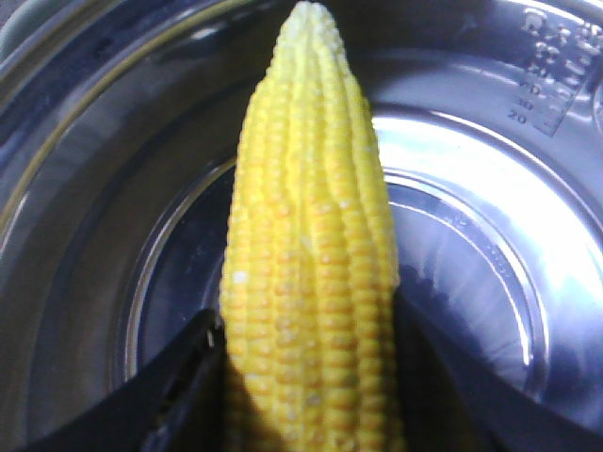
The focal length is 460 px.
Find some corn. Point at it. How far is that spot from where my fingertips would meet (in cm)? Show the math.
Where the fingertips would meet: at (310, 342), depth ≈ 11.7 cm
Corn: at (308, 284), depth ≈ 9.3 cm
Forward = object depth - fingertip depth = 9.3 - 11.7 = -2.4 cm
Right of the fingertips ≈ -0.1 cm
Down from the fingertips ≈ -1.8 cm
Distance = √(forward² + right² + down²) = √((-2.4)² + (-0.1)² + (-1.8)²) = 3.0 cm
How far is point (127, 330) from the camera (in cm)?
19.0
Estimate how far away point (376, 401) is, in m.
0.07
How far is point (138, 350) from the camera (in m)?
0.19
